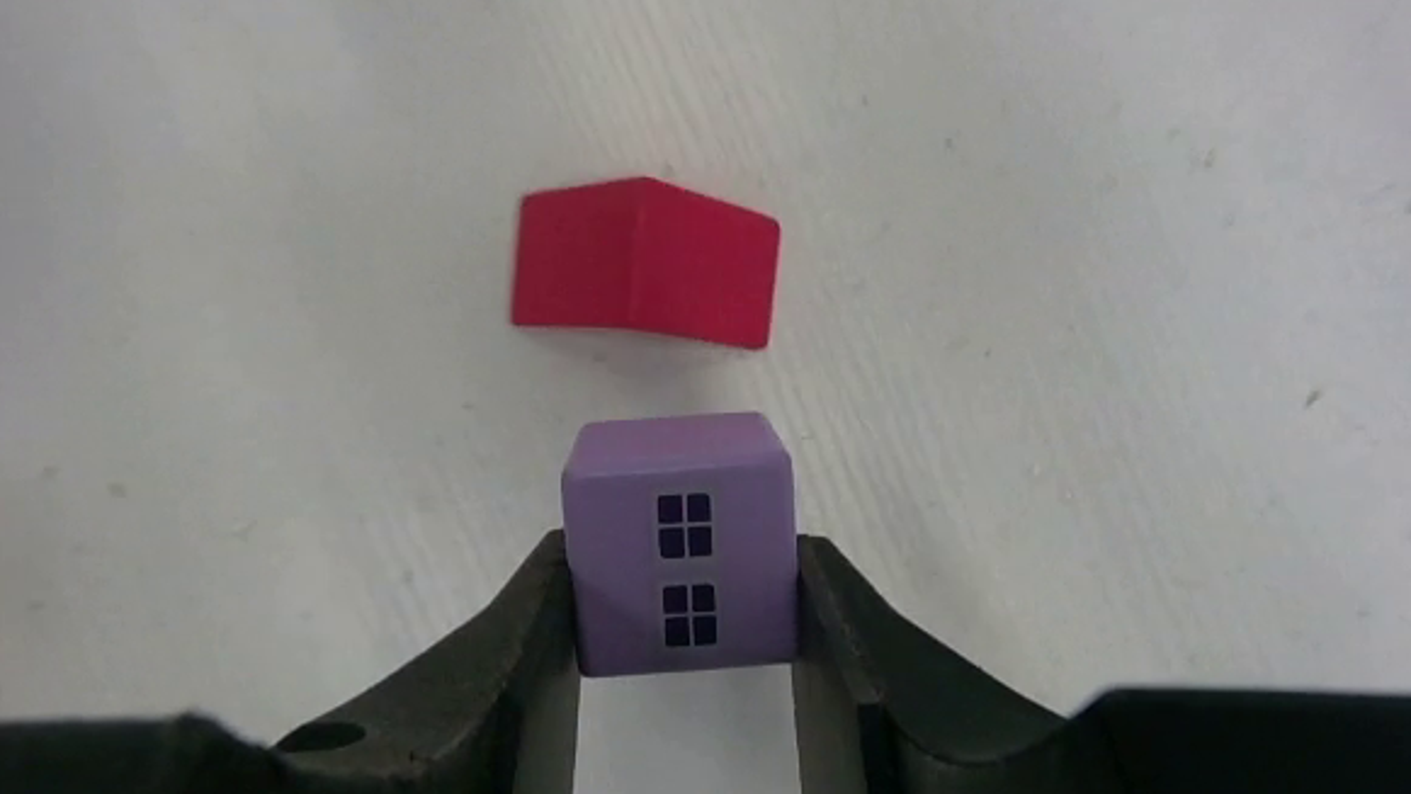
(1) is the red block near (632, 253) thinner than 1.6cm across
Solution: No.
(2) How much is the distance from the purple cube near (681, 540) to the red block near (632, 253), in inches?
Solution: roughly 2.9in
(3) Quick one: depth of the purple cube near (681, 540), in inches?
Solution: Roughly 4.9in.
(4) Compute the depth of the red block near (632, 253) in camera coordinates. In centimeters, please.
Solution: Its depth is about 18.2cm.
